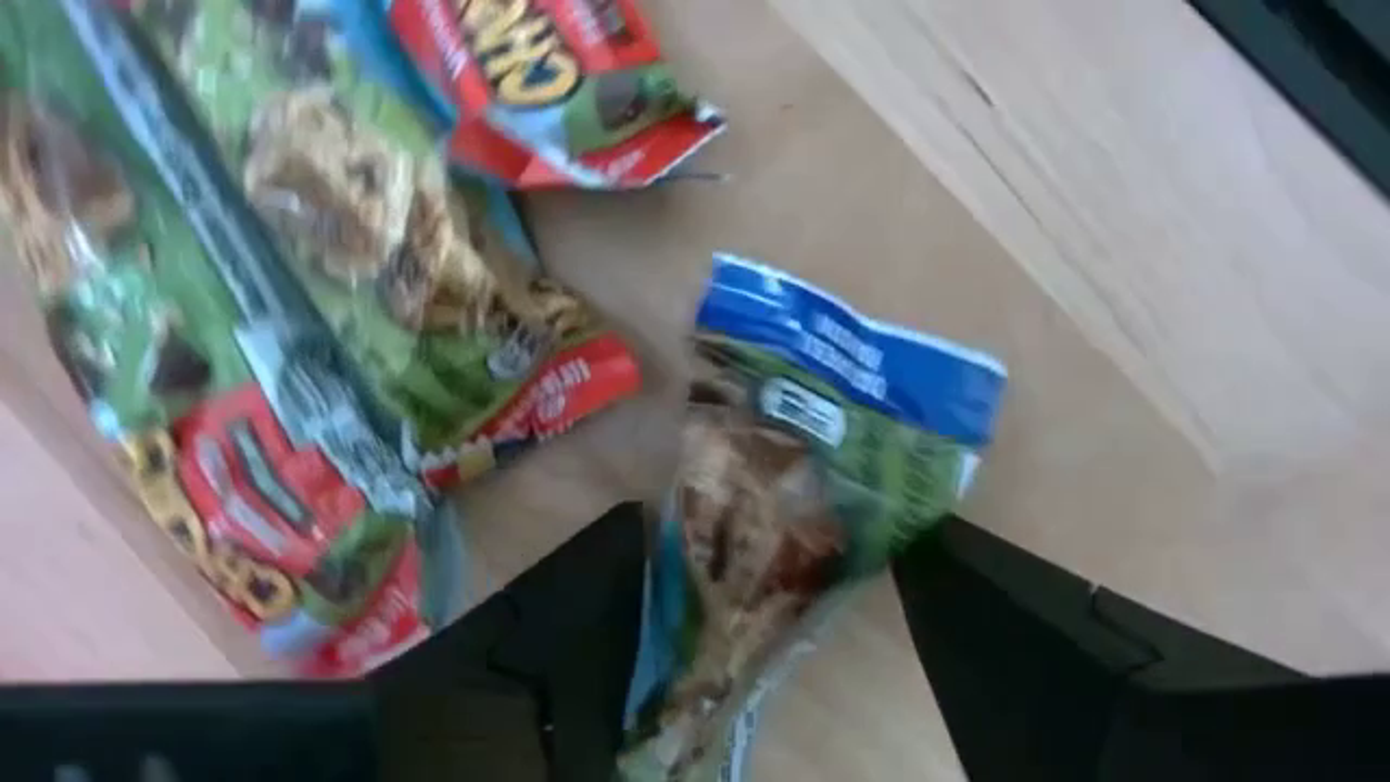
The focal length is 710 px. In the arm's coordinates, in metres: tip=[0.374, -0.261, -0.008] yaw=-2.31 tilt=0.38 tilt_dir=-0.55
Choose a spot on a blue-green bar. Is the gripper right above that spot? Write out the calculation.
Blue-green bar: pixel (809, 500)
Going straight down, the gripper lands at: (766, 521)
Gap right in the picture ~ 0.005 m
Gap up in the picture ~ 0.007 m
Picture right, in the arm's axes = (cos(yaw), sin(yaw)) = (cos(-2.31), sin(-2.31)) = (-0.674, -0.739)
Picture up, in the arm's axes = (-sin(yaw), cos(yaw)) = (0.739, -0.674)
Move = gap right * picture right + gap up * picture up = 0.005 * (-0.674, -0.739) + 0.007 * (0.739, -0.674) = (0.002, -0.008) m
Target = tip + move = (0.374, -0.261) + (0.002, -0.008) = (0.376, -0.269) m
Distance to move = sqrt(0.002**2 + (-0.008)**2) = 0.008 m
Lined up (within 0.02 m)? 0.008 < 0.02, so yes
